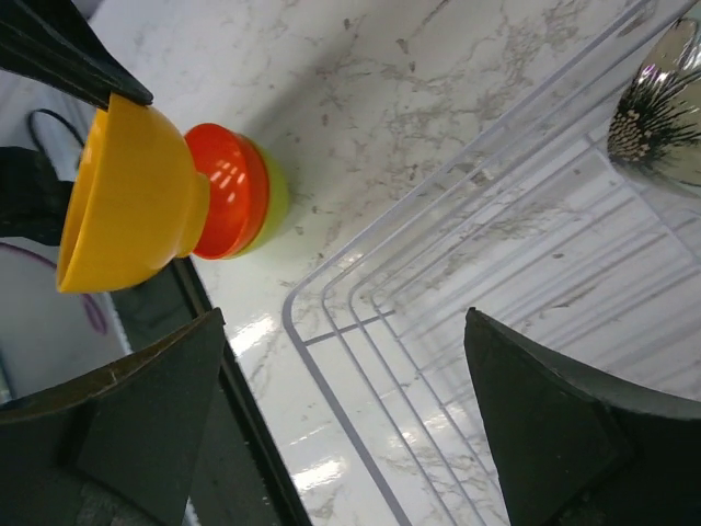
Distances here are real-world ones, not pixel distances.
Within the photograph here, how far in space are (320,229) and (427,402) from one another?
0.585 feet

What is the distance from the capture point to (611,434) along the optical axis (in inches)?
2.64

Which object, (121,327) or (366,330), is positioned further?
(121,327)

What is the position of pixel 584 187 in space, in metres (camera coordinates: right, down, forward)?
(0.164, -0.053, 0.295)

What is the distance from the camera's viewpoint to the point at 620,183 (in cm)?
28.5

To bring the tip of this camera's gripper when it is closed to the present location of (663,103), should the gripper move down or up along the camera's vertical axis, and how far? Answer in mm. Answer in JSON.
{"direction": "up", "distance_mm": 89}

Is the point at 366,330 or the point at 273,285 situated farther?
the point at 273,285

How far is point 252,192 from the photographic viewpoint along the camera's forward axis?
1.105ft

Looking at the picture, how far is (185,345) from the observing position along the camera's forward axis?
4.59 inches

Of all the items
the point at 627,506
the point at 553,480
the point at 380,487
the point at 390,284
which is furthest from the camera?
the point at 390,284

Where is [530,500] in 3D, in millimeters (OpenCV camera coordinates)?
(42, 55, 98)

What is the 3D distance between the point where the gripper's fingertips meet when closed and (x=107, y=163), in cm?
12.0

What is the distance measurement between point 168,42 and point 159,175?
38.4 cm

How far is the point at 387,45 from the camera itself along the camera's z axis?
36.2 centimetres

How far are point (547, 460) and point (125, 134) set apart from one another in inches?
7.71

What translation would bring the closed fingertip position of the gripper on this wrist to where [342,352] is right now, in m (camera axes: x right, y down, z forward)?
(-0.004, 0.059, 0.240)

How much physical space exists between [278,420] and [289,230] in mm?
189

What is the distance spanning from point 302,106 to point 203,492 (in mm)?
426

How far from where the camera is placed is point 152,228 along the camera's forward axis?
0.197 meters

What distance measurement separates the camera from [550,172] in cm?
30.5

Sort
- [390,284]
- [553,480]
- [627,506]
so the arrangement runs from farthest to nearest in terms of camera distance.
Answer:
[390,284], [553,480], [627,506]

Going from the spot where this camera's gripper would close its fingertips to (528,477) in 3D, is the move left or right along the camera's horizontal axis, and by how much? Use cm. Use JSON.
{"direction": "right", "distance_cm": 4.4}

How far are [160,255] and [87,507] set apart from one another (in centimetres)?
14.9

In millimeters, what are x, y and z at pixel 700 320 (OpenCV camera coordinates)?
(222, 36, 267)

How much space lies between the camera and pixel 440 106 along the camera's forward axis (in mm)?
342

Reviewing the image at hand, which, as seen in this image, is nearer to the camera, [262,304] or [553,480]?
[553,480]

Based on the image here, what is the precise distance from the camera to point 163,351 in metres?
0.108
